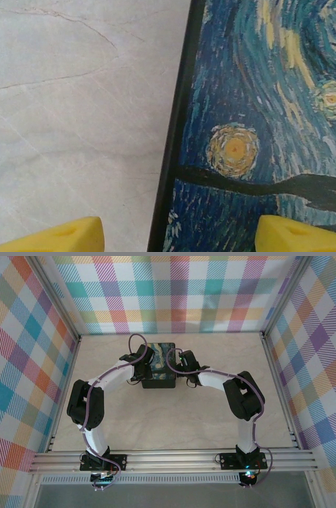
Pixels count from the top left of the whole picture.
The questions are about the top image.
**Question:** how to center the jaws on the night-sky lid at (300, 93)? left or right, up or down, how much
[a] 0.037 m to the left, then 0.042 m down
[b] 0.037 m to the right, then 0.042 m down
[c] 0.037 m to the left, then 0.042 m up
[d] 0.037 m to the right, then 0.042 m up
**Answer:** d

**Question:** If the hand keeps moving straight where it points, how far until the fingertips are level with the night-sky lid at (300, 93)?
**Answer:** 0.016 m

